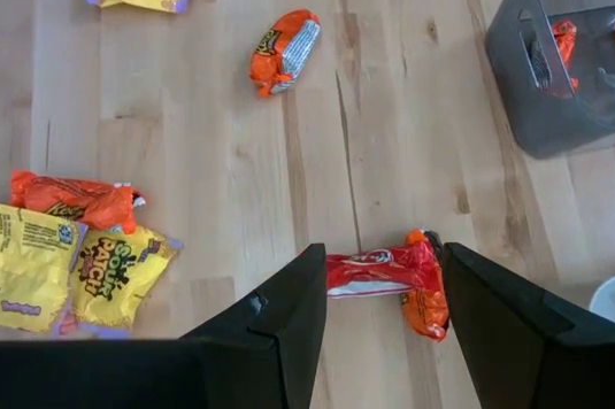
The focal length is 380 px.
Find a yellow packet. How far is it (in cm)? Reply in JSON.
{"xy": [37, 238], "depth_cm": 23.7}
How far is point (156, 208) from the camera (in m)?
0.260
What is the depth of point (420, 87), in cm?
29.7
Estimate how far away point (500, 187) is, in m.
0.287
